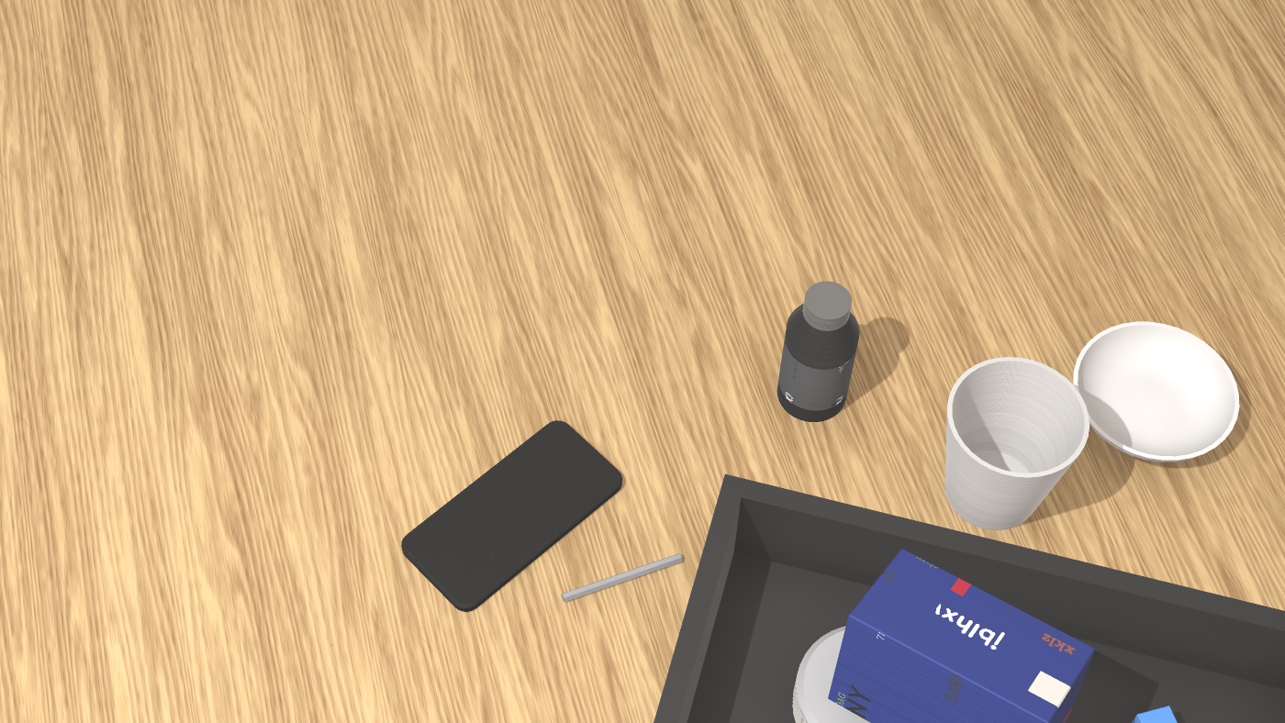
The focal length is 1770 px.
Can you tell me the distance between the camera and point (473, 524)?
1.146 metres

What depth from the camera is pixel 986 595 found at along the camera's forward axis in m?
1.005

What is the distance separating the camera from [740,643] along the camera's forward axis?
3.635 ft

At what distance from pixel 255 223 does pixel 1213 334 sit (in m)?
0.690

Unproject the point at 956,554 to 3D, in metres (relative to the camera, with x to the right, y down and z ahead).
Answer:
(0.190, 0.117, 1.070)

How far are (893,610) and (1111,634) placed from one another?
0.188m

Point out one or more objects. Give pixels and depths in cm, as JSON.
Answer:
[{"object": "bottle", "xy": [819, 354], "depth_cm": 113.7}, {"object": "bowl", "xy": [1156, 391], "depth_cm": 121.6}]

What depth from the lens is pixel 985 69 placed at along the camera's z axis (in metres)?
1.384

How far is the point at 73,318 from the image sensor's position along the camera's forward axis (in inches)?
48.81

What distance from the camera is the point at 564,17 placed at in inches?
55.41

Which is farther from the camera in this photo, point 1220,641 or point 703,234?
point 703,234

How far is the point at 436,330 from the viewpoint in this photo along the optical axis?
1.239 metres

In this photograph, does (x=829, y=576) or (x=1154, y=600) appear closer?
(x=1154, y=600)

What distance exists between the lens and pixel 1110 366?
1.222 meters

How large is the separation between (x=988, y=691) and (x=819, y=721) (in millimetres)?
127

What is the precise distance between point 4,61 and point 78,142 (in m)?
0.108

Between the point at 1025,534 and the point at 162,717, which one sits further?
the point at 1025,534

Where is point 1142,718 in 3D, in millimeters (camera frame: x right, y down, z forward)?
(300, 214, 1062)
